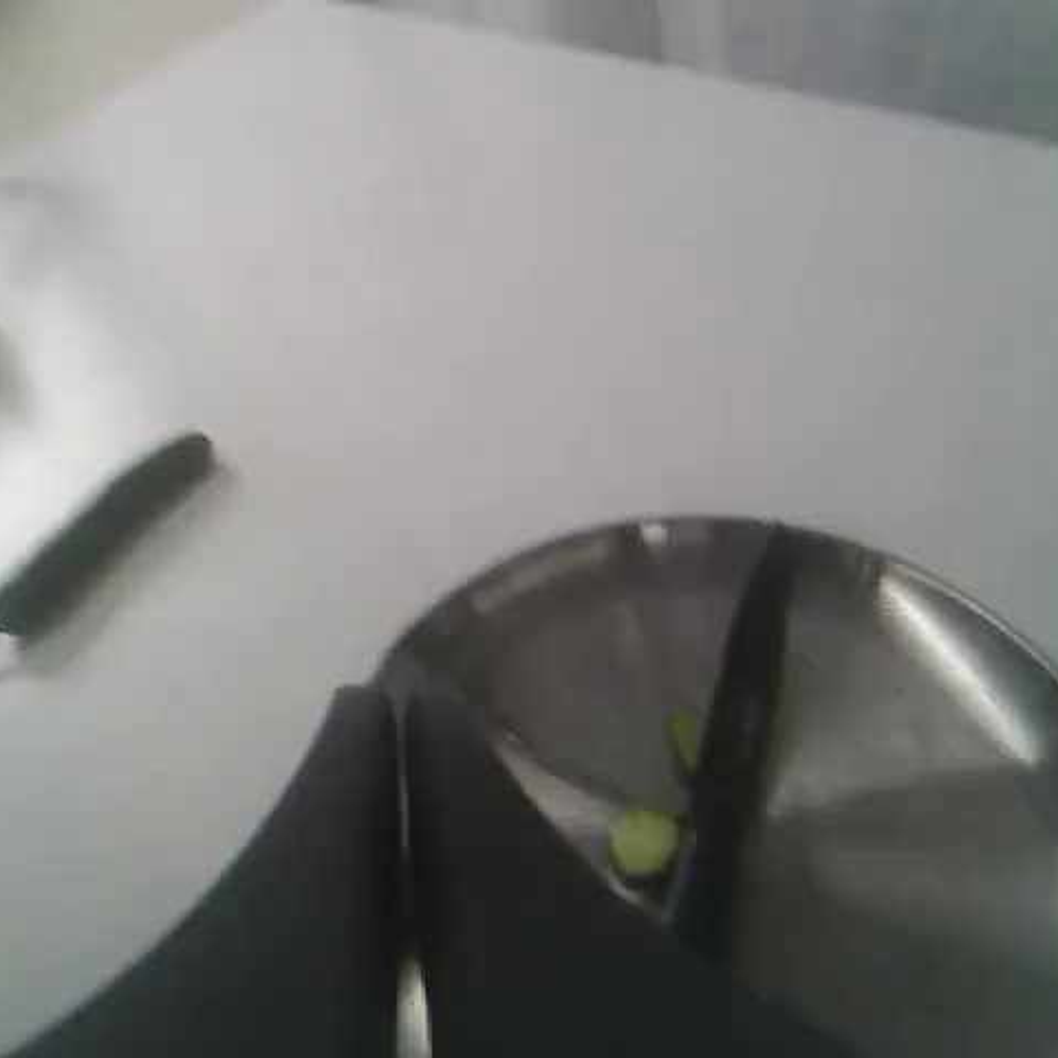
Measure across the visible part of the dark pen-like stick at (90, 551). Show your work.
True size ≈ 2.9 cm
Endpoints: (65, 524), (105, 568)
Apparent size = √((105 − 65)² + (568 − 524)²) = 59 px
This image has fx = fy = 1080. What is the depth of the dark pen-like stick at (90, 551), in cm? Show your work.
Distance = focal length × true size ÷ apparent size = 1080 × 2.9 ÷ 59 = 53.1 cm
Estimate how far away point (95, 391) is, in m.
0.664
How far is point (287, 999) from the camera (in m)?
0.061
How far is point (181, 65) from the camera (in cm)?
106.8
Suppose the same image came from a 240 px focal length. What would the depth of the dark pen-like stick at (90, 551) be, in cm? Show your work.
Distance = focal length × true size ÷ apparent size = 240 × 2.9 ÷ 59 = 11.8 cm
